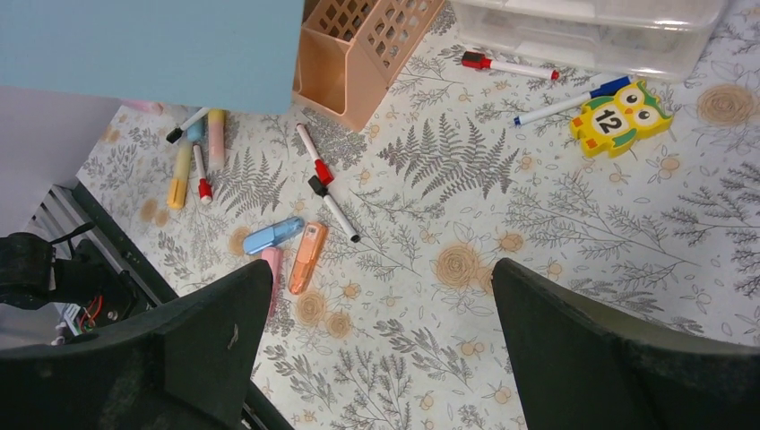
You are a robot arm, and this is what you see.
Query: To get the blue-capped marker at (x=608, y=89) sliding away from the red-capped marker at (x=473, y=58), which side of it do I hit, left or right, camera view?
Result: Left
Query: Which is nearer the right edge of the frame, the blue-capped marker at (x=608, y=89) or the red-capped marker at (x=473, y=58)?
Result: The blue-capped marker
